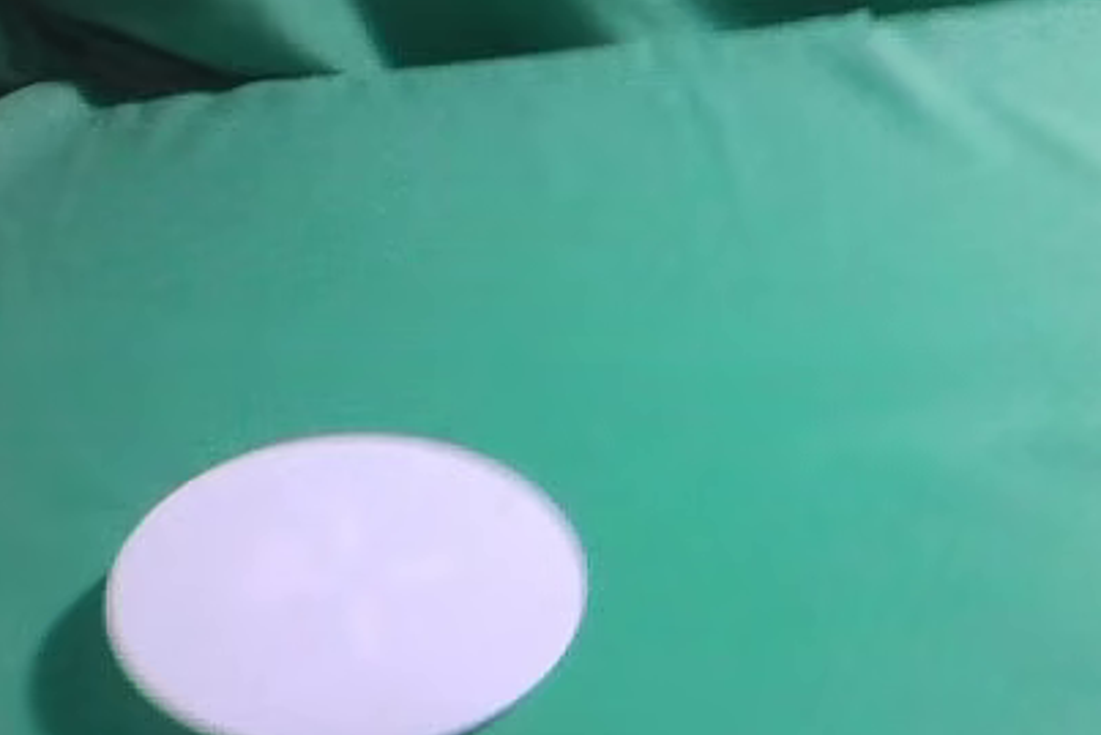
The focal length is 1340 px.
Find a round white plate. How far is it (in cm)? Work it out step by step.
Position in the image: (342, 597)
Edges: (107, 597), (583, 597)
Span in pixels = 583 - 107 = 476 px
Physical span ≈ 11.9 cm
Distance = focal length · physical span / span in pixels = 1340 · 11.9 / 476 = 33.5 cm
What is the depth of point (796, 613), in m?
0.338
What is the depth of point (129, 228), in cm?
53.5
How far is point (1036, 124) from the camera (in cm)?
56.5
